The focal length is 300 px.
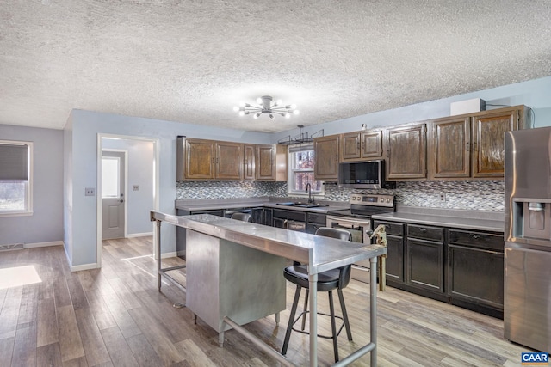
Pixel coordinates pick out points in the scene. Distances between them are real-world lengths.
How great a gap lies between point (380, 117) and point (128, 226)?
6.09m

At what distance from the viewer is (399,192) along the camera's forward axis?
438 centimetres

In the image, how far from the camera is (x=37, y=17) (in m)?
1.99

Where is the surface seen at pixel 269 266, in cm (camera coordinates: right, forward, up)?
(-6, 279, -77)

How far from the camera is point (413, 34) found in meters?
2.23

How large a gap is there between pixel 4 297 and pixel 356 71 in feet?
15.5

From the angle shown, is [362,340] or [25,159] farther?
[25,159]

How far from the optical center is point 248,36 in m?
2.26

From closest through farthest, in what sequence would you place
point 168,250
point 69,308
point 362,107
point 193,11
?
point 193,11 → point 69,308 → point 362,107 → point 168,250

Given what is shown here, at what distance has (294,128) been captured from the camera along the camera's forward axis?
6102 millimetres

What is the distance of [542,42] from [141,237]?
756cm

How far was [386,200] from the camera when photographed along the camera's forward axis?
4.35m

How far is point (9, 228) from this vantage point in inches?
232

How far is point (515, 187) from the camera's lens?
2.52 metres

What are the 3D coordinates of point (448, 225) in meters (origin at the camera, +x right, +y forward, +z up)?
(1.89, 3.24, -0.46)

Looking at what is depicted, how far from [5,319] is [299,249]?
325cm

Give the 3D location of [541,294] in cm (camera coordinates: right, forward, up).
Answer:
(213, 239, -89)

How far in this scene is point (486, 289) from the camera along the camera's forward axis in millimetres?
2998

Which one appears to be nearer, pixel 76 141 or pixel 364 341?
pixel 364 341

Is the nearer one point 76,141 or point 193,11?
point 193,11

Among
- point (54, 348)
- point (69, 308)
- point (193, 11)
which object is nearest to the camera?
point (193, 11)

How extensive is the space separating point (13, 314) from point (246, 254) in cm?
258

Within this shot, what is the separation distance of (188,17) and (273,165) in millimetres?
4224
